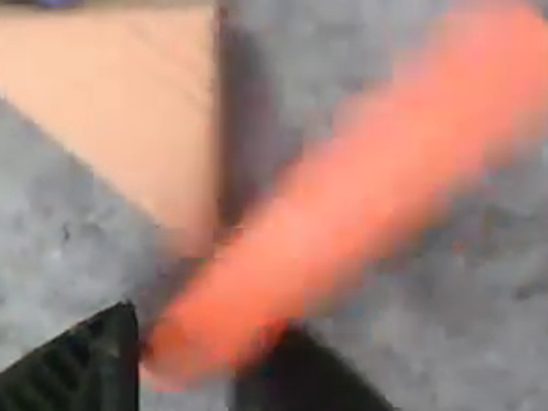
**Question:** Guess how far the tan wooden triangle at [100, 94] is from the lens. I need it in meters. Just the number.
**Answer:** 0.10

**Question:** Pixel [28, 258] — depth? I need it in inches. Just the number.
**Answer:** 5

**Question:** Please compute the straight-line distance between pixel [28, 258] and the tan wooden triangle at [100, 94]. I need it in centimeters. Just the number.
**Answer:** 3

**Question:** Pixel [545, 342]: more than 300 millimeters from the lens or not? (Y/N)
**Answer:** N

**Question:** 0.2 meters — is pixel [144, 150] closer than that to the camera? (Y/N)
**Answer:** Y

